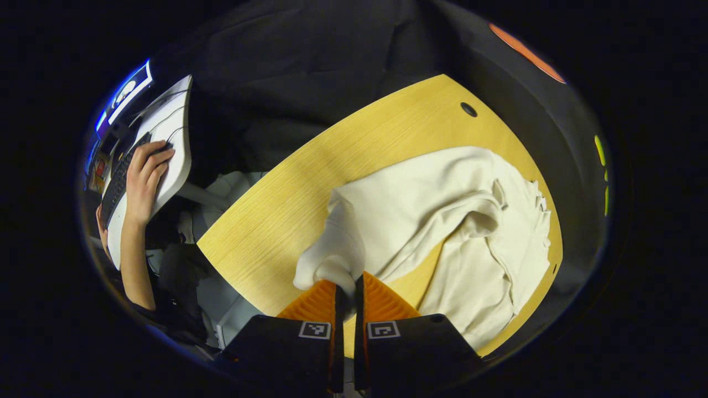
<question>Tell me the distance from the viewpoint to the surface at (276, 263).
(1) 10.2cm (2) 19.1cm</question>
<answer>2</answer>
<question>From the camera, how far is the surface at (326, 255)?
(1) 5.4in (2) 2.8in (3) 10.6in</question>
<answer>1</answer>
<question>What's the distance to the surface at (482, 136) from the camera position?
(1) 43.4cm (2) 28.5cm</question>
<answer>2</answer>
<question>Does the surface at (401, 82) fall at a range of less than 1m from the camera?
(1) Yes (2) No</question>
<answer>1</answer>
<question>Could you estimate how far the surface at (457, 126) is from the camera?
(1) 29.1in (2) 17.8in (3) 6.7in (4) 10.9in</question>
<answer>4</answer>
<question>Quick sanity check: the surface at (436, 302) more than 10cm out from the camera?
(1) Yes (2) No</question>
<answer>1</answer>
